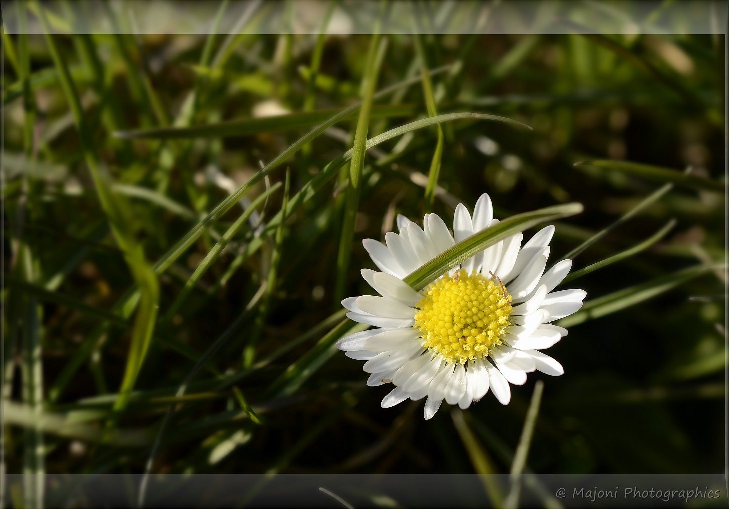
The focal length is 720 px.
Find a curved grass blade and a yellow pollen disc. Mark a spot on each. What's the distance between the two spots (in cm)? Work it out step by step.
Curved grass blade: at (487, 241), depth ≈ 6.2 cm
Yellow pollen disc: at (463, 316), depth ≈ 6.6 cm
Offset in the image plane ≈ 0.7 cm
Depth offset = 6.6 − 6.2 = 0.4 cm
Distance = √(offset in the image plane² + depth offset²) = √(0.7² + 0.4²) = 0.8 cm
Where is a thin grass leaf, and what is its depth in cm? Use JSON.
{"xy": [262, 124], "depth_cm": 7.3}
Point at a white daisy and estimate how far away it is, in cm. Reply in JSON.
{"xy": [459, 314], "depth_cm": 6.6}
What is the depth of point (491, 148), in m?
0.10
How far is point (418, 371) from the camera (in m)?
0.07
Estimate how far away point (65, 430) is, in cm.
7.7
